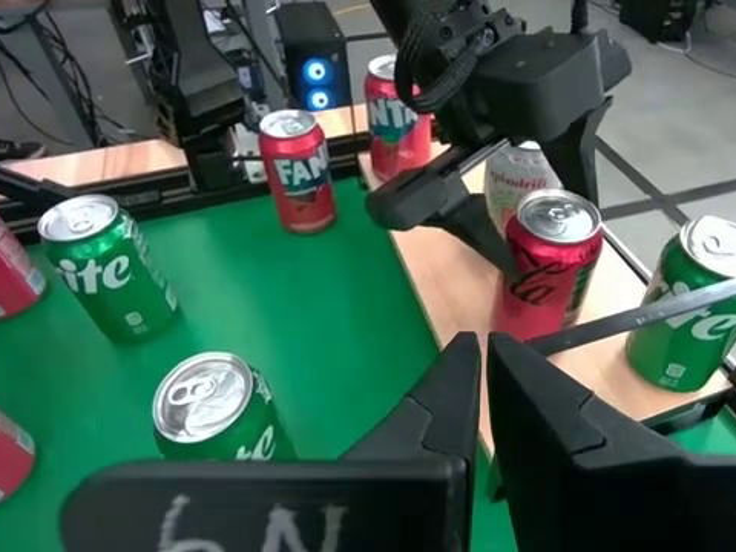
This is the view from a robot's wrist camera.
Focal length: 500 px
The distance between the camera and the red cola can @ (397, 129) comes out to 0.495 metres.
Judging from the image, the green canned beverage @ (88, 230) is about 0.129 metres long.
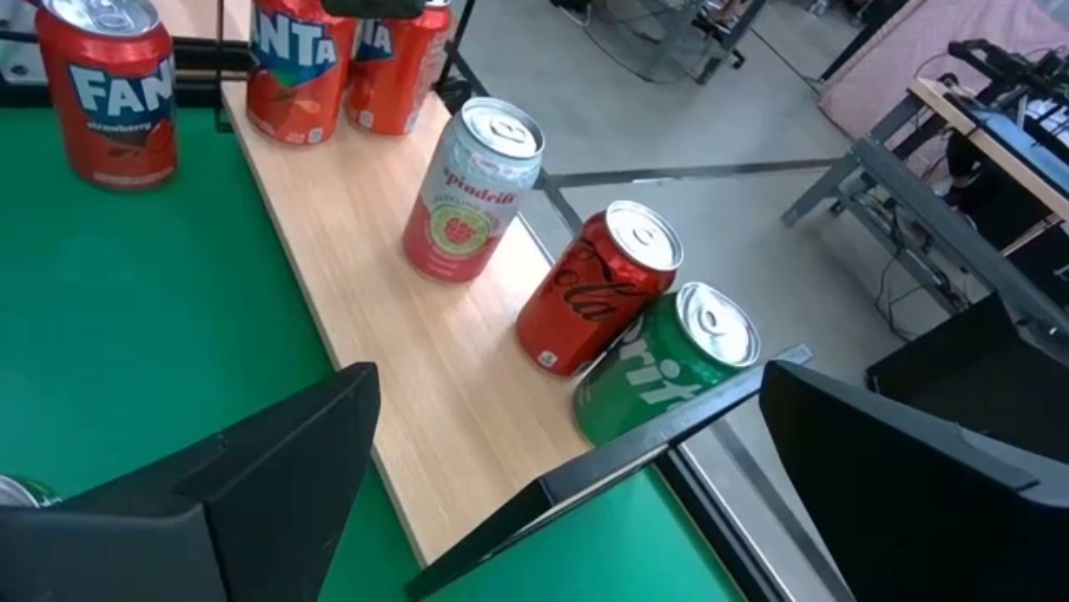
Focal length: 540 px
The distance between the camera and the green Sprite can @ (24, 494) comes out to 0.169 metres.
Judging from the image, the red cola can @ (618, 265) is about 0.127 metres long.
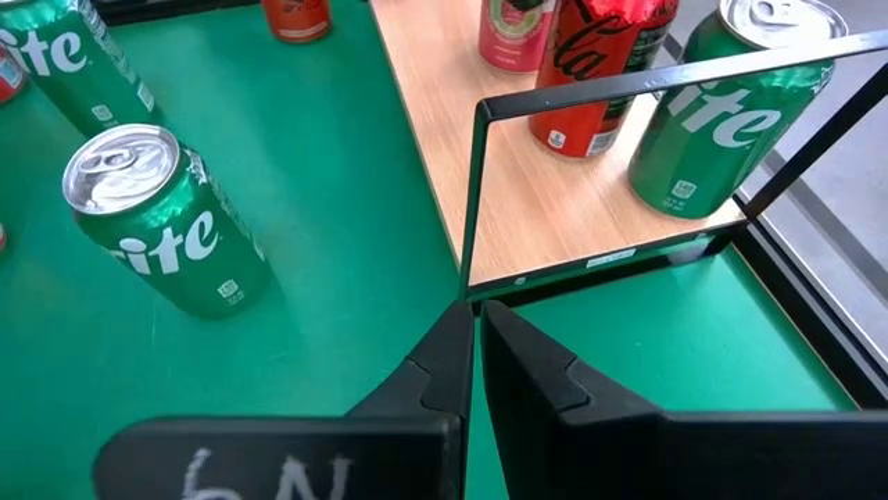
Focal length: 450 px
The distance between the camera and the red Coca-Cola can @ (608, 32) comes out to 0.230 metres.
Judging from the image, the green can @ (156, 214) is about 0.128 metres long.
